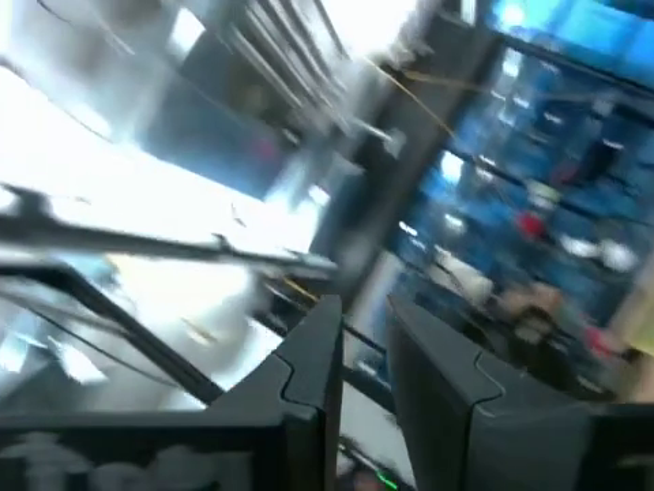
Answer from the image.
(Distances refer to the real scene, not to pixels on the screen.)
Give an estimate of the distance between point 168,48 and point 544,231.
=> 369.2 cm.
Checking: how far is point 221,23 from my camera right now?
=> 303.3 cm.
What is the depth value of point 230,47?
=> 317.2 cm.
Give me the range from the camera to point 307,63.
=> 387.2 cm.
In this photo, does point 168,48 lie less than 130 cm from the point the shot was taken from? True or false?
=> False.
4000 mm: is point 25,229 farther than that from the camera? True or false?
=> False.
